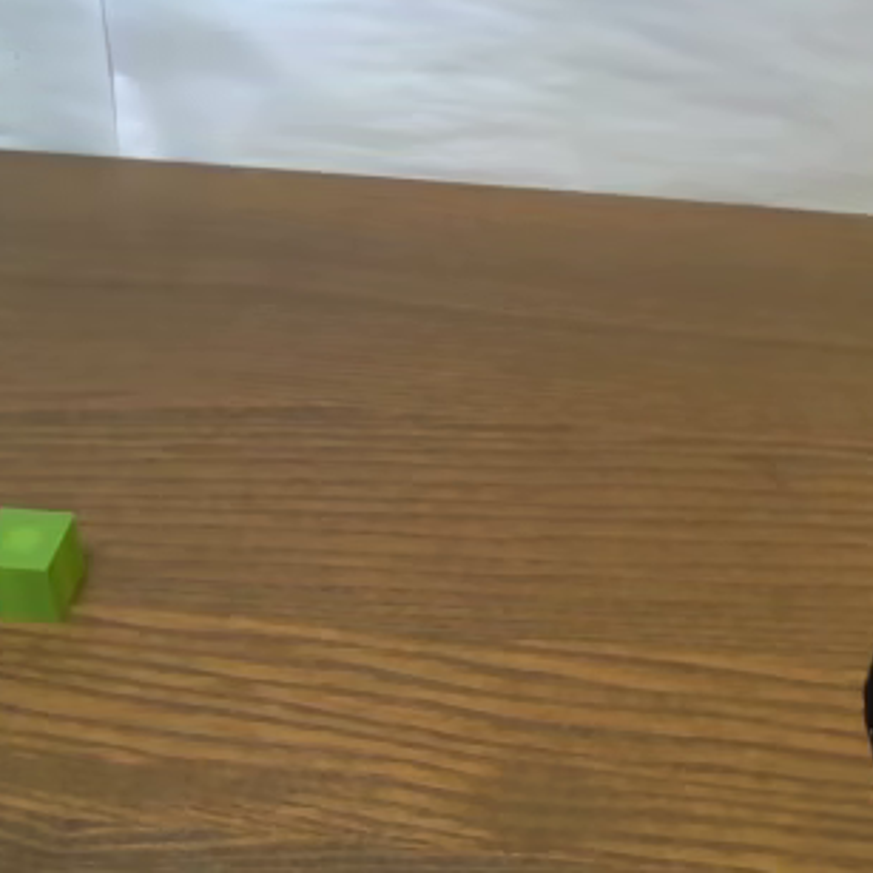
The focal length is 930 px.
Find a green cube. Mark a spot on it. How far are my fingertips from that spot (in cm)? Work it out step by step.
Where the fingertips would meet: pixel (411, 657), depth ≈ 9.9 cm
Green cube: pixel (29, 550), depth ≈ 30.6 cm
Ahead = object depth - fingertip depth = 30.6 - 9.9 = 20.7 cm
Right of the fingertips ≈ -12.5 cm
Down from the fingertips ≈ 2.9 cm
Straight-line distance = √(ahead² + right² + down²) = √(20.7² + (-12.5)² + 2.9²) = 24.4 cm
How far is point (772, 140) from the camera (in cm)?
60.3
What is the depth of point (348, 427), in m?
0.406
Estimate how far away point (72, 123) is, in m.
0.630
